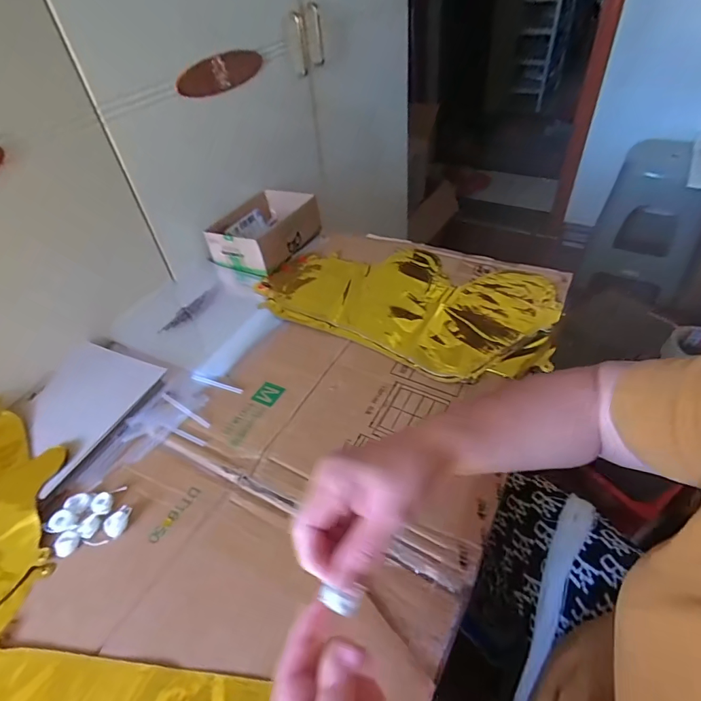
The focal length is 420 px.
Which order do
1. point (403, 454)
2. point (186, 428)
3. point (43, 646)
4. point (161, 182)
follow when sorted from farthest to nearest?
1. point (161, 182)
2. point (186, 428)
3. point (43, 646)
4. point (403, 454)

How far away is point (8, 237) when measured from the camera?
57.8cm

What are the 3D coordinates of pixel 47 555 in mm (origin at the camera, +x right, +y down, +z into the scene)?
(-296, 200, 414)

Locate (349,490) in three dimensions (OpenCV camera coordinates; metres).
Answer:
(-0.001, 0.090, 0.273)

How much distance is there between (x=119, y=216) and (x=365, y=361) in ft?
1.453

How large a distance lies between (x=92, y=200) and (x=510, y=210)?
100.53 inches

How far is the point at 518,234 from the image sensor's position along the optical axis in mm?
2640

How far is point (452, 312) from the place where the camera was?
62.3cm

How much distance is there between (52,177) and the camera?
578 millimetres

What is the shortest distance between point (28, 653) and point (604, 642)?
0.490 m

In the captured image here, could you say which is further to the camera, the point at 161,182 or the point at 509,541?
the point at 161,182

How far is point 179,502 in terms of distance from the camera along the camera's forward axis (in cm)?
44.7

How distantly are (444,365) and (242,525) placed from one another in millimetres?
305

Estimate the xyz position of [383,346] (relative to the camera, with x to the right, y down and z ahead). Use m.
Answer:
(0.046, -0.005, 0.594)

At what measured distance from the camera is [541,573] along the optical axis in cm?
57.7

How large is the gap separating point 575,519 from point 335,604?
18.73 inches

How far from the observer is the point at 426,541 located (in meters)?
0.403

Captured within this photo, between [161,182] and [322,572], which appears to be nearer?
[322,572]

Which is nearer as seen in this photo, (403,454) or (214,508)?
(403,454)

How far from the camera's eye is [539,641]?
527 mm

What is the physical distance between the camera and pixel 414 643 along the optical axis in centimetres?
34.8

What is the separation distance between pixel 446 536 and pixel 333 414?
0.184 meters

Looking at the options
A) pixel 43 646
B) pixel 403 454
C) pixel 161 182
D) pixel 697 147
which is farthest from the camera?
pixel 697 147
